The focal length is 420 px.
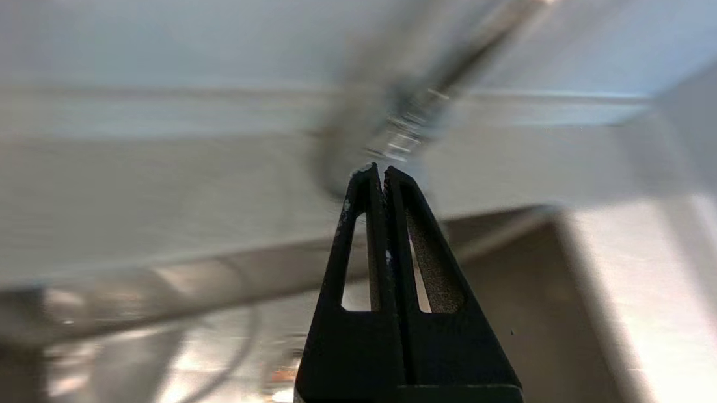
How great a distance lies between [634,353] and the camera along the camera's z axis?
0.424m

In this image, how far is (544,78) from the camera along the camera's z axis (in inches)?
17.33

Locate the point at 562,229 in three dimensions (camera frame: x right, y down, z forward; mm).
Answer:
(217, 30, 457)

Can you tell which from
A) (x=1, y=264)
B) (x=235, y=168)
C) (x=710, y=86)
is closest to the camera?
(x=1, y=264)

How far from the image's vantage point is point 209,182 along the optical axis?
0.296 metres

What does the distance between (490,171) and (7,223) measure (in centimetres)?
41.2

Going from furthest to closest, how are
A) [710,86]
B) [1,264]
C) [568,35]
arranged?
[710,86] → [568,35] → [1,264]

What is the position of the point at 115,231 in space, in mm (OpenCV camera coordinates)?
(-153, 19, 258)

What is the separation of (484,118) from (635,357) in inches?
11.26

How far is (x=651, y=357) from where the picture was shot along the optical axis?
1.410 ft

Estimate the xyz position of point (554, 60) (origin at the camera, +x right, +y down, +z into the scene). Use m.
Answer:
(0.192, -0.139, 0.418)

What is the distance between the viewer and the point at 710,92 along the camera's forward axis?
1.606ft

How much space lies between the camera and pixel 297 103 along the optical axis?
0.301m

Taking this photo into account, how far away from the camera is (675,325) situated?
0.466 meters

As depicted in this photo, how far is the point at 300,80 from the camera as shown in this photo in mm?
285

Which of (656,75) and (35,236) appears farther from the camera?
(656,75)

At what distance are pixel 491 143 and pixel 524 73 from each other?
3.30 inches

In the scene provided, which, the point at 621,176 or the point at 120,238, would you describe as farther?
the point at 621,176

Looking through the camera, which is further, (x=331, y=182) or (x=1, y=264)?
(x=331, y=182)

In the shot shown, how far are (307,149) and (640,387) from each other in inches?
15.31

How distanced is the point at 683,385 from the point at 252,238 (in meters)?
0.452

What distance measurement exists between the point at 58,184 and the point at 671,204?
633 millimetres

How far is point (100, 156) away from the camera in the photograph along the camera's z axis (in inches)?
10.75
